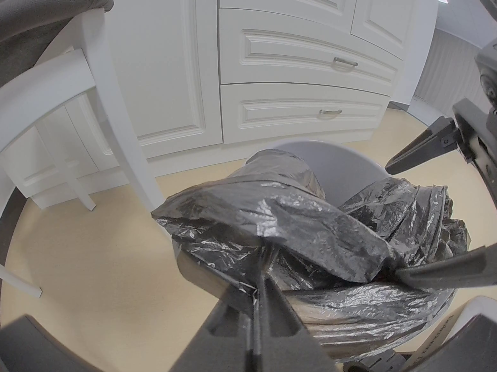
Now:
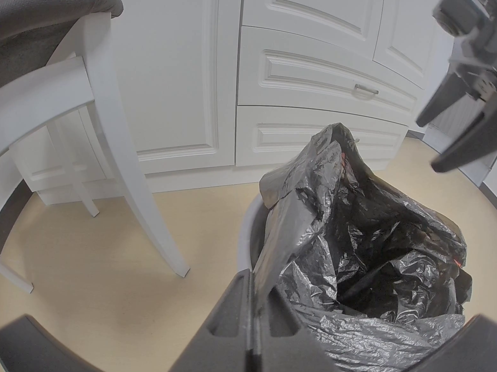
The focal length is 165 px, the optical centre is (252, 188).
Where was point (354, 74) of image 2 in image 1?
[332, 47]
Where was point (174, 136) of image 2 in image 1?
[162, 120]
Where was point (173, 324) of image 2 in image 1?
[182, 298]
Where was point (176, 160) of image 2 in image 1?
[166, 143]
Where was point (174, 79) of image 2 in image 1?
[157, 65]
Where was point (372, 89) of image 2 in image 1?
[352, 61]
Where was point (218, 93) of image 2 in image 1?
[201, 75]
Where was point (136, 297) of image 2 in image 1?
[145, 279]
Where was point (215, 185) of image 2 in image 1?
[206, 165]
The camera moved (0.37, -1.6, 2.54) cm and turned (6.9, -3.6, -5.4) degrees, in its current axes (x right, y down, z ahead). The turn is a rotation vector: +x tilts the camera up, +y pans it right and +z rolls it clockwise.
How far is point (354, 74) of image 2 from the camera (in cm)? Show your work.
Same point in image 1: (332, 47)
Lens distortion: too large to triangulate
Estimated depth ≈ 37.0 cm
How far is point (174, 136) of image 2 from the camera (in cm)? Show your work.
Same point in image 1: (162, 120)
Lens distortion: too large to triangulate
Estimated depth ≈ 38.6 cm
